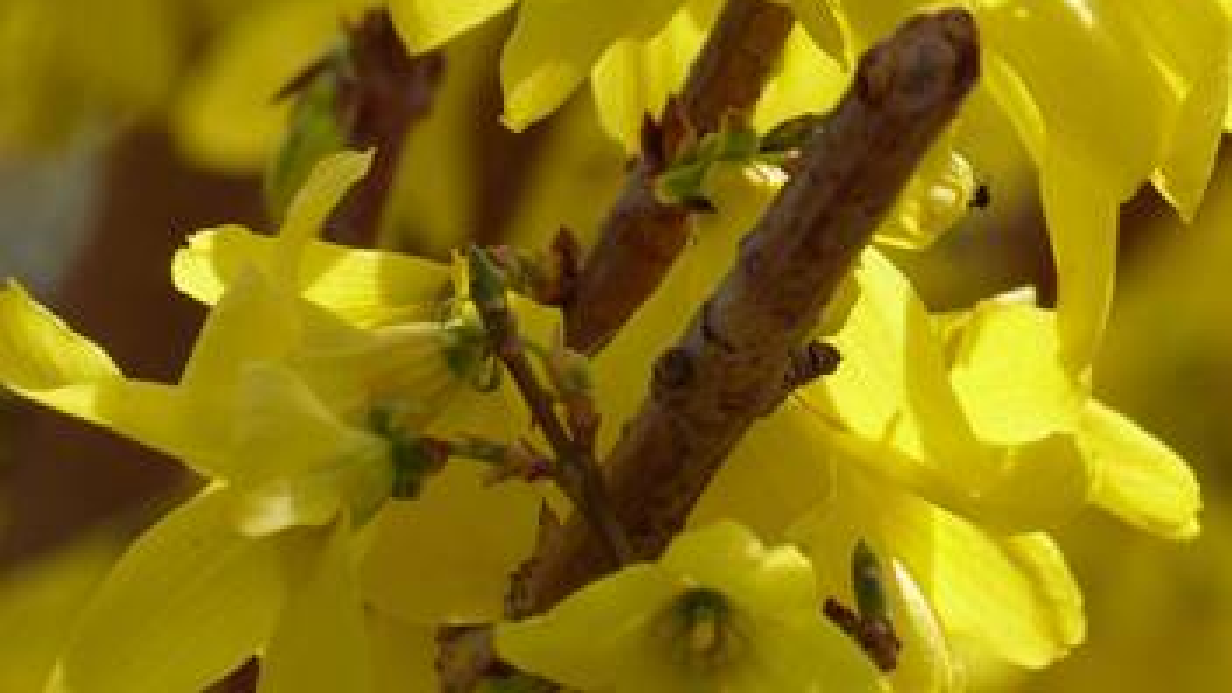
Let me know whether the brown branch at (771, 292) is farther from the camera than 10 cm. Format: JSON

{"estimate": true}

I need to know if the yellow flower at (925, 453) is closer than 20 cm to the camera. Format: JSON

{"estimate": false}

If I'm looking through this camera, how far away is the point at (474, 379), in centimeters? Format: JSON

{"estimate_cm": 24.7}

distance from the point at (943, 54) to the yellow flower at (925, 453), in centimeters? Format: JSON

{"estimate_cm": 2.7}

Need depth of the point at (943, 54) from the camera. (in centimeters) Format: JSON

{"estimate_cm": 22.8}

Guess how far the point at (526, 64) is from the lens. (in centimeters) Format: JSON

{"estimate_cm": 25.1}

what's the real distance the brown branch at (771, 292) to the point at (61, 362)
(in centimeters) Format: JSON

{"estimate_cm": 3.8}

depth from camera for the point at (61, 362)
(in centimeters) Format: JSON

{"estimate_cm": 24.5}

